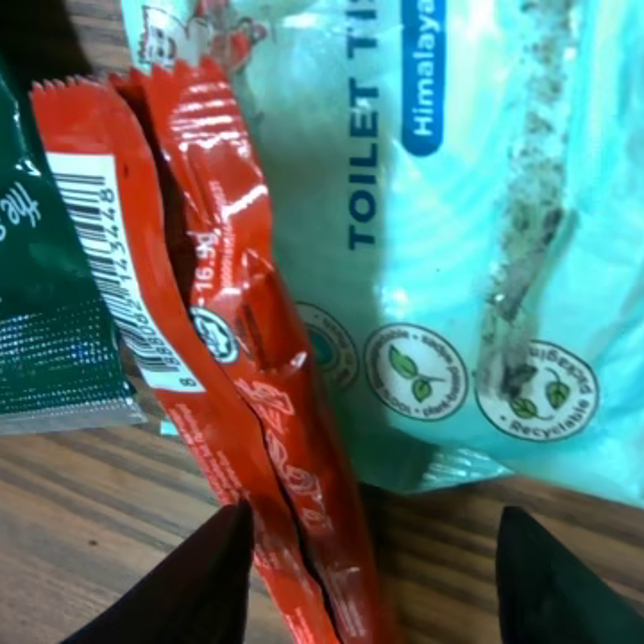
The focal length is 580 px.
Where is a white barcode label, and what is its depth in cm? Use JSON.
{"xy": [83, 172], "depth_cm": 6.7}
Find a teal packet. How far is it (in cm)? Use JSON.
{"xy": [480, 131], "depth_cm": 5.8}
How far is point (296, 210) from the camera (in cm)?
6.7
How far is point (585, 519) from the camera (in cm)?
10.5
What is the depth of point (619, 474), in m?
0.071
